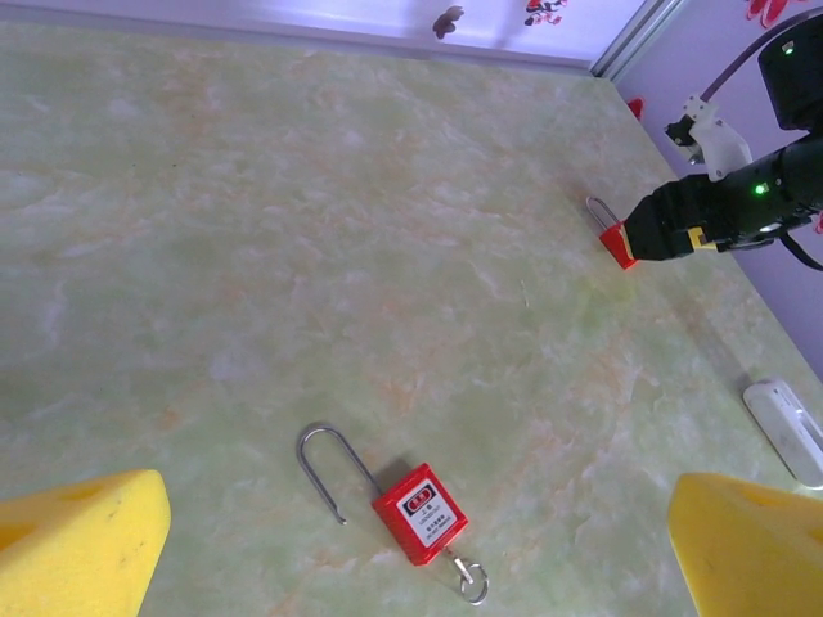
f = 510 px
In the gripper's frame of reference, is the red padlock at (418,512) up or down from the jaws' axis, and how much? Shift 17.9cm down.
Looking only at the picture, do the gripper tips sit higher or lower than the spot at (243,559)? The gripper tips are higher in the picture.
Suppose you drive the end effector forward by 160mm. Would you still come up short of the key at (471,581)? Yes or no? No
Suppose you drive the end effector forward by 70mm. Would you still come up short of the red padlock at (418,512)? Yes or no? Yes
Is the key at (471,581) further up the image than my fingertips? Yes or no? No.
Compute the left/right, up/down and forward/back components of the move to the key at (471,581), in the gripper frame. Shift 3.4cm right, 22.9cm down and 12.2cm forward.
